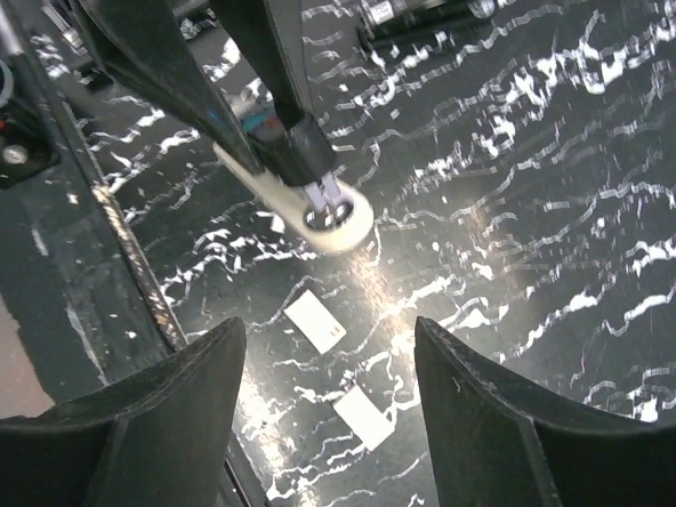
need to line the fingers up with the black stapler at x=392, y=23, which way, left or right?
Right
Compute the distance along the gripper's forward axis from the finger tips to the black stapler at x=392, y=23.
About 39.0 centimetres
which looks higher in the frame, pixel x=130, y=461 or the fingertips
The fingertips
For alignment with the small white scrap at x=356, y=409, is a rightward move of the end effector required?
Yes
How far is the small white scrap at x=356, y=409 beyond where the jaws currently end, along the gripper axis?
About 8.8 centimetres
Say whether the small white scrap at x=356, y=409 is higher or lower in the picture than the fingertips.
Lower
